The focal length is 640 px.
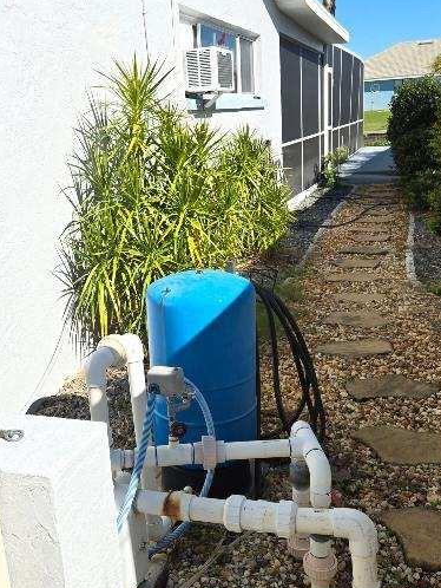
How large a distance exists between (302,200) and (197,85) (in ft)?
21.9

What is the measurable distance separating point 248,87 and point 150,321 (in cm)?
835

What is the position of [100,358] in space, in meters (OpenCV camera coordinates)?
(-0.52, 0.28, 2.75)

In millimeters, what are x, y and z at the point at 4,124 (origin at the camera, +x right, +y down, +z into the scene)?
(-1511, -1179, 4450)

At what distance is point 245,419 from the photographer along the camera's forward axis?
3400 mm

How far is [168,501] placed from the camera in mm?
2565

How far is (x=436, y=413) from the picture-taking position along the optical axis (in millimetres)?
4317

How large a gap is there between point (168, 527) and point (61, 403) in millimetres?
2163

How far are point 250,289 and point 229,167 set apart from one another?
481cm

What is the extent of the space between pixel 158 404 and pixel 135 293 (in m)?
2.14

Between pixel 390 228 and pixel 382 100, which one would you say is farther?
pixel 382 100

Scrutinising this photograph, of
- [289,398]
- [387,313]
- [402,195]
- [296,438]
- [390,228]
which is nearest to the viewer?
[296,438]

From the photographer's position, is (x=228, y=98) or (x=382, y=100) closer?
(x=228, y=98)

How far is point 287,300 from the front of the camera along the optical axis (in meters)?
7.13

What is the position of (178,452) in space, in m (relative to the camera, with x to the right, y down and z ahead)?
(-0.19, 0.72, 2.86)

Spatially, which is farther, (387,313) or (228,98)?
(228,98)

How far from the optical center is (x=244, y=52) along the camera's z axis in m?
10.7

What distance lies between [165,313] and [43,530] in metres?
1.67

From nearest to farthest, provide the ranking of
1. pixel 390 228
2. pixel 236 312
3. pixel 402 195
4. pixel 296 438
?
pixel 296 438
pixel 236 312
pixel 390 228
pixel 402 195

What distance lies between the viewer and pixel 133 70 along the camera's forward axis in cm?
583

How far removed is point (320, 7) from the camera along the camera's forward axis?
44.5ft

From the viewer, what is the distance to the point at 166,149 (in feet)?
19.2

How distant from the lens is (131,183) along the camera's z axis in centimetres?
551
